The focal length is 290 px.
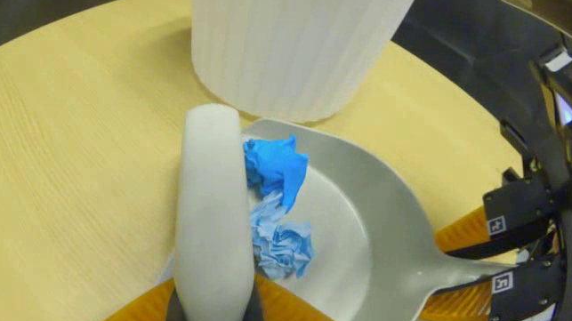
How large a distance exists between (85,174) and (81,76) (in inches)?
6.47

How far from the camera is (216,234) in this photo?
0.12 meters

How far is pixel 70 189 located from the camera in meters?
0.20

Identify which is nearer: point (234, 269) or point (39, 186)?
point (234, 269)

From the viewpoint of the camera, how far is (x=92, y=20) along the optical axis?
327 mm

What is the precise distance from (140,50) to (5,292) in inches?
14.56

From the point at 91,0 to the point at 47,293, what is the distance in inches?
18.14

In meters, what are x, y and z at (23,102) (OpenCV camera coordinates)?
(-0.303, -0.079, 0.222)

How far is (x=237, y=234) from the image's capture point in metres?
0.12

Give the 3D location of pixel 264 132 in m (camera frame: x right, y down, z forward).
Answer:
(-0.017, -0.027, 0.235)

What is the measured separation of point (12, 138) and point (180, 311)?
11.10 inches

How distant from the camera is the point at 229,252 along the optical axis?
0.12 metres

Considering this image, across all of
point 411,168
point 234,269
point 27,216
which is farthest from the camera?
point 411,168

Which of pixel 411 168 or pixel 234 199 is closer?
pixel 234 199

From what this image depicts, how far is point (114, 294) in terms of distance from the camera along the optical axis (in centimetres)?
16.4

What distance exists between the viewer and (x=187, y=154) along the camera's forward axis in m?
0.14

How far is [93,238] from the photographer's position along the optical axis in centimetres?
18.2

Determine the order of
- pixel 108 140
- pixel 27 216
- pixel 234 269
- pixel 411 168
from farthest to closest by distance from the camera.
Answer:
pixel 411 168 → pixel 108 140 → pixel 27 216 → pixel 234 269

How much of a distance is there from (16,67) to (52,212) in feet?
0.88

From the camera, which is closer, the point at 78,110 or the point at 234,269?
the point at 234,269

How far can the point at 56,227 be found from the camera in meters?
0.17

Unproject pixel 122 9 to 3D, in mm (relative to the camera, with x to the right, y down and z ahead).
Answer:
(-260, -299, 361)

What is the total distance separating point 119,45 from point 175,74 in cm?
11.1
